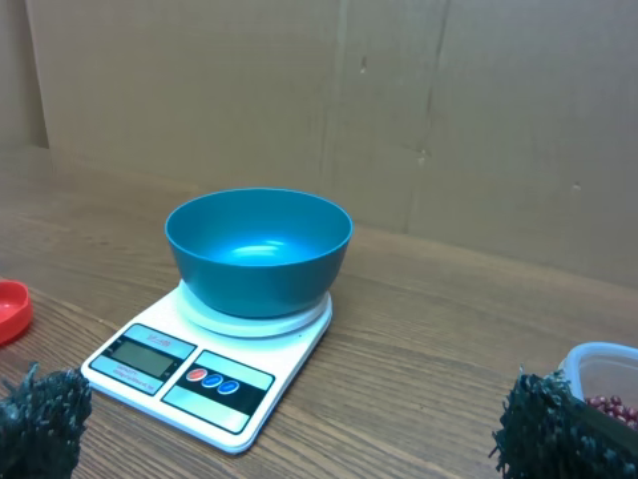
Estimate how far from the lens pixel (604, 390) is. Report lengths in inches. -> 12.3 inches.
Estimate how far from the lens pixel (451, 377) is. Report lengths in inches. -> 14.8 inches.
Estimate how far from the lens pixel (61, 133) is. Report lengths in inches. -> 35.3 inches.
